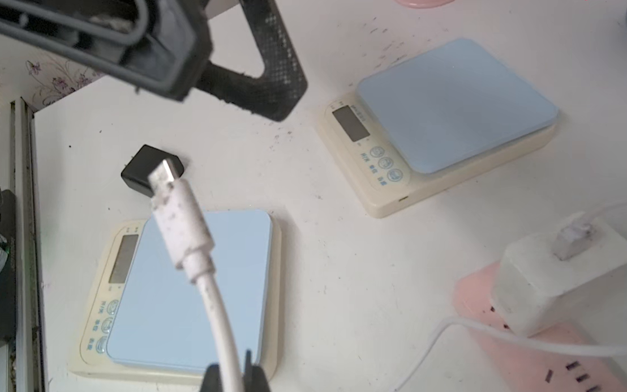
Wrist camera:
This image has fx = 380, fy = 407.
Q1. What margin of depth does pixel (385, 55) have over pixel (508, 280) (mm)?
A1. 224 mm

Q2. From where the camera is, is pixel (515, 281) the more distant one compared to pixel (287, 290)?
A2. No

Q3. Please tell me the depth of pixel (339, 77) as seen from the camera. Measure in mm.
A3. 467 mm

